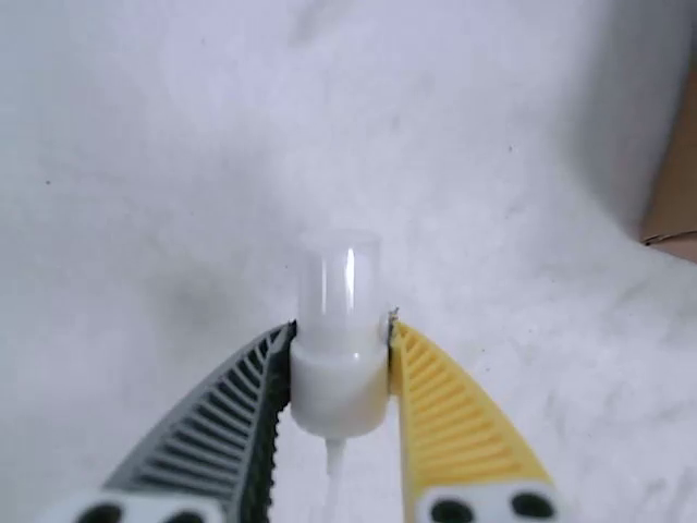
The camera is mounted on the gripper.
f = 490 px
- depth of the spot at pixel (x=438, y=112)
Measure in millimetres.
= 152
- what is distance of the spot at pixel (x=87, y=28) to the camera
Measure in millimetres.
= 147
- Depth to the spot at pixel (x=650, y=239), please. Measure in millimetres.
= 148
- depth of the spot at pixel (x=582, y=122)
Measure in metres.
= 0.154
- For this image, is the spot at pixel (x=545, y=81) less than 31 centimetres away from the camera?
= Yes.
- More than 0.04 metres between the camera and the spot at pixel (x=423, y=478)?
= Yes.
